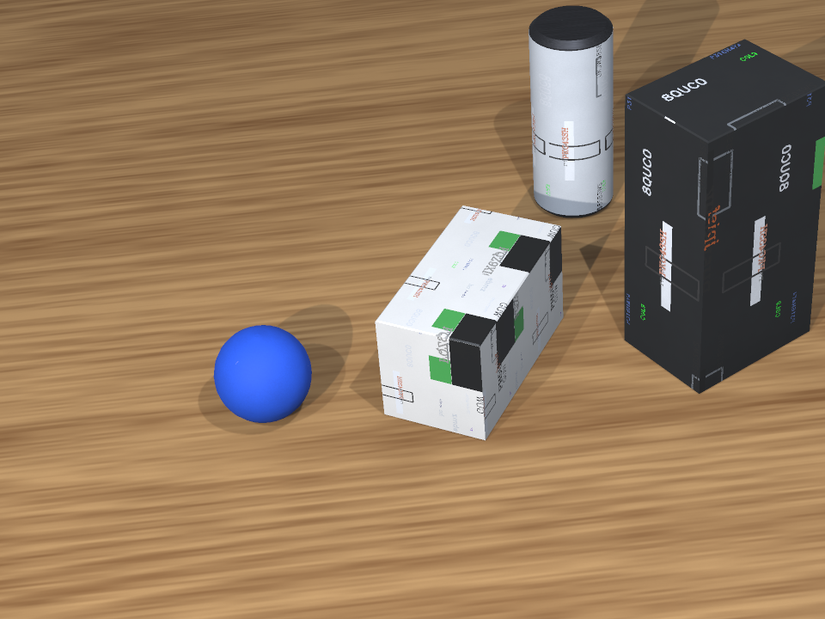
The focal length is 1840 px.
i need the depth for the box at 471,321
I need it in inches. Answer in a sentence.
That's 40.5 inches.

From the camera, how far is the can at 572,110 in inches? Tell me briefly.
Depth: 46.0 inches.

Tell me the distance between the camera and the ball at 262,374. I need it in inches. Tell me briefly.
About 41.1 inches from the camera.

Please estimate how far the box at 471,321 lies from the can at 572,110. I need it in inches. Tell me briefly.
About 8.0 inches apart.

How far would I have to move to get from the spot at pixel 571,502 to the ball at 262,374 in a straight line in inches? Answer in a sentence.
I get 7.4 inches.

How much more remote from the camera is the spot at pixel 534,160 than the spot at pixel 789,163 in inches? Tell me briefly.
By about 7.6 inches.

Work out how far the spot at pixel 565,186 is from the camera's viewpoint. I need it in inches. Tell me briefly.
Approximately 47.4 inches.

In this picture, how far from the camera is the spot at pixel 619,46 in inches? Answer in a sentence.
That's 55.0 inches.

